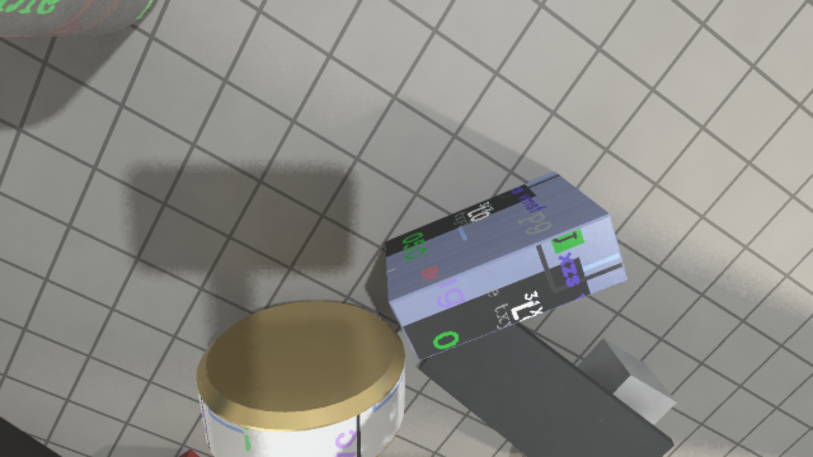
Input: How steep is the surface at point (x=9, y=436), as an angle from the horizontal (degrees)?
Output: Roughly 90°
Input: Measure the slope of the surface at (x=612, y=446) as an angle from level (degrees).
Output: Roughly 23°
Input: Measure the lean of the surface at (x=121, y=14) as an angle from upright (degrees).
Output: Roughly 0°
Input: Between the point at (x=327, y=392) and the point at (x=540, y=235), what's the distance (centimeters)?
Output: Roughly 9.7 centimeters
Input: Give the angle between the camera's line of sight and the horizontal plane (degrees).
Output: Roughly 68°
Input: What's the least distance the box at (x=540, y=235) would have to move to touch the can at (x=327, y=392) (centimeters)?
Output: Roughly 0.8 centimeters
